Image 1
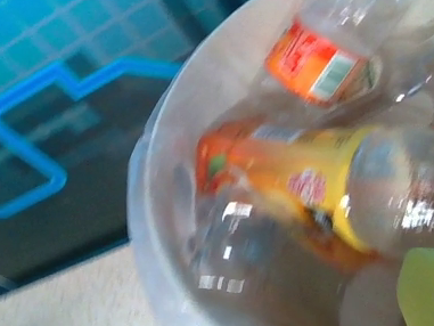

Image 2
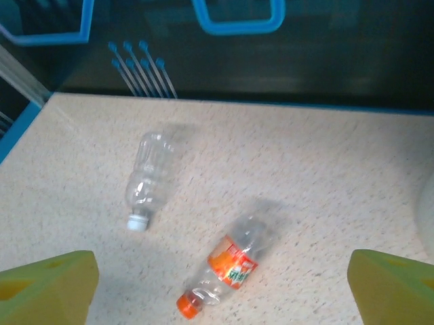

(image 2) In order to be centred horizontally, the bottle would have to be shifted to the right.
